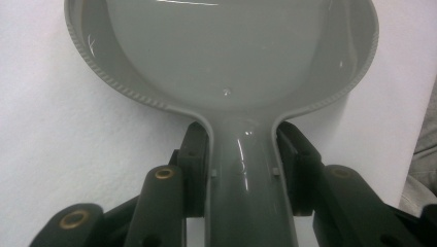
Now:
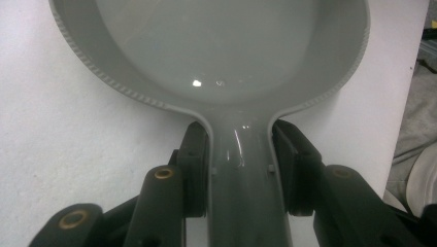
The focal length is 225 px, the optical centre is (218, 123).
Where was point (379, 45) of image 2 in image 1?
[408, 26]
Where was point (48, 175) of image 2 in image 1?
[124, 114]
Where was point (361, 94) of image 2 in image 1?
[390, 67]
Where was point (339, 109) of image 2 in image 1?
[369, 79]
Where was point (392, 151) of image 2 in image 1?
[421, 117]
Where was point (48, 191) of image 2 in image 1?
[125, 126]
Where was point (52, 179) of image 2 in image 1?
[127, 117]
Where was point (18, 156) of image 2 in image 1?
[102, 99]
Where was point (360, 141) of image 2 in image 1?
[389, 106]
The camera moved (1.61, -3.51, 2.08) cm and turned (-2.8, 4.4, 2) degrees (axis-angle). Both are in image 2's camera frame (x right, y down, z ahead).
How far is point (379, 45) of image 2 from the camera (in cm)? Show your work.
In image 1: (408, 26)
Lens distortion: small
With the camera's turn undone = (408, 26) rotated by (2.8, -4.4, -2) degrees = (380, 13)
Disparity in y = 13 - 45 = -32 px
Pixels from centre = 13 - 123 = -110 px
Depth = (focal length * move down - pixels from centre * move ahead) / disparity = (225 * (-3.51) - (-110) * 2.08) / (-32) = (-789.75 - (-228.8)) / (-32) = -560.95 / (-32) = 17.5 cm
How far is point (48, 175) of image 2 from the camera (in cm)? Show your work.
In image 1: (124, 114)
Lens distortion: small
With the camera's turn undone = (124, 114) rotated by (2.8, -4.4, -2) degrees = (102, 106)
Disparity in y = 106 - 175 = -69 px
Pixels from centre = 106 - 123 = -17 px
Depth = (focal length * move down - pixels from centre * move ahead) / disparity = (225 * (-3.51) - (-17) * 2.08) / (-69) = (-789.75 - (-35.36)) / (-69) = -754.39 / (-69) = 10.9 cm
